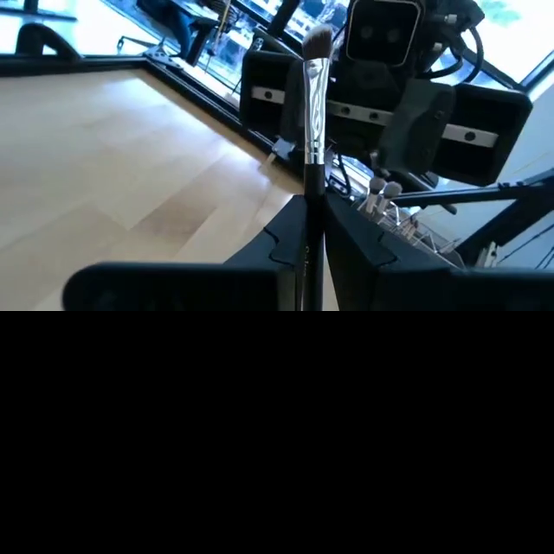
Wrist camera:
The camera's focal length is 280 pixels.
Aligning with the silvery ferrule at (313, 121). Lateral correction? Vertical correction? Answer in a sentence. The end effector points straight at the silvery ferrule at (313, 121) after shifting 2 millimetres to the right and 33 millimetres up.
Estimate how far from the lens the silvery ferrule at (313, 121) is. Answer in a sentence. Along the camera's viewing axis, the silvery ferrule at (313, 121) is 104 millimetres out.
